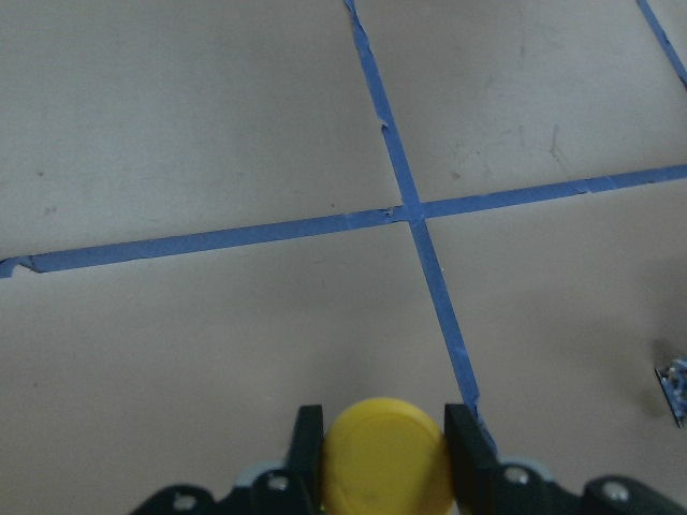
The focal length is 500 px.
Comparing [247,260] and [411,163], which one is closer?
[247,260]

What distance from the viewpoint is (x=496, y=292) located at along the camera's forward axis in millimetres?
275

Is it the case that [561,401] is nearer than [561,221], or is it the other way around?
[561,401]

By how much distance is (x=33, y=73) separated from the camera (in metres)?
0.277

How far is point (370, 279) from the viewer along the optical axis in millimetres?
266

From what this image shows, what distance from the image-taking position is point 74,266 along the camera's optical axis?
242 millimetres

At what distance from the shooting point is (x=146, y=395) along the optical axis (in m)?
0.226

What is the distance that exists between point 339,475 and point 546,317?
0.180 metres

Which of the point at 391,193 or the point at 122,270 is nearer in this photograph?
the point at 122,270

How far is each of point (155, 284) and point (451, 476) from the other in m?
0.169

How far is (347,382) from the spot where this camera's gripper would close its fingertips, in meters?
0.084

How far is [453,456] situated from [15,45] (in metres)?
0.314

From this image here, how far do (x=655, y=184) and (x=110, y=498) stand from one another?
1.161 ft

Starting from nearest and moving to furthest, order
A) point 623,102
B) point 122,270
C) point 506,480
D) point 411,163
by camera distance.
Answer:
point 506,480, point 122,270, point 411,163, point 623,102

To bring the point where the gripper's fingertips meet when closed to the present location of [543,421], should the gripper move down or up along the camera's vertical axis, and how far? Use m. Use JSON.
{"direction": "down", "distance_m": 0.025}

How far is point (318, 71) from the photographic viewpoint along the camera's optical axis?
31.1 cm

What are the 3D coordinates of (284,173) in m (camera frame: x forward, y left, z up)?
(0.280, 0.034, 0.047)

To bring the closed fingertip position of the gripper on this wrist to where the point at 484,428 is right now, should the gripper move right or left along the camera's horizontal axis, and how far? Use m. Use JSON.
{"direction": "right", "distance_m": 0.057}

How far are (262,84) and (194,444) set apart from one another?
0.204 meters

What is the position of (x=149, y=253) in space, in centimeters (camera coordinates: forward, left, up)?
(25.1, 9.8, 0.2)

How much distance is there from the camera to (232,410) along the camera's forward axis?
0.230m

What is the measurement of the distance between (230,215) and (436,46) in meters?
0.184

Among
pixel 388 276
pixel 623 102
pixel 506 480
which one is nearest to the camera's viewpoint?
pixel 506 480

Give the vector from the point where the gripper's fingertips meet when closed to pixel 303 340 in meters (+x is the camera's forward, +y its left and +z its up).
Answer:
(0.087, 0.033, 0.016)

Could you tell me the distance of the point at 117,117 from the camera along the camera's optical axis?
27.6cm

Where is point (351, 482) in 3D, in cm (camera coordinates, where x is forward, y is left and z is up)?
(13.6, -0.2, -6.1)

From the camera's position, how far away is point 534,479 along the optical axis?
11.1cm
